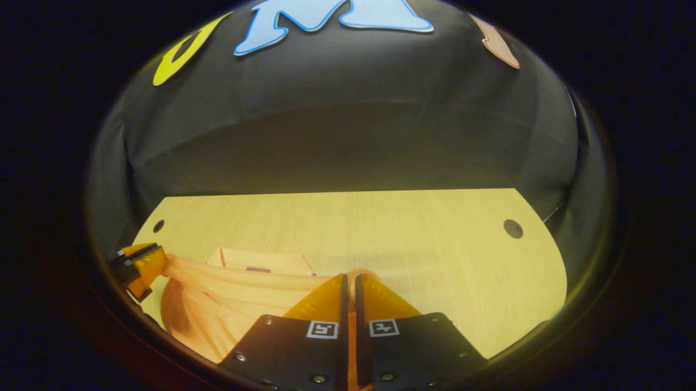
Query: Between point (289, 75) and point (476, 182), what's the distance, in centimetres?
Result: 47 cm
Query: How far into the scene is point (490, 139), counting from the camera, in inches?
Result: 10 in
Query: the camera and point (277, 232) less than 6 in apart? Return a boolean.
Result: False
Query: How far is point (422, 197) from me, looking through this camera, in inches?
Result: 13 in
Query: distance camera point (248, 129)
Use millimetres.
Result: 263 mm
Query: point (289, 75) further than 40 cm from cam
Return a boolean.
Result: False
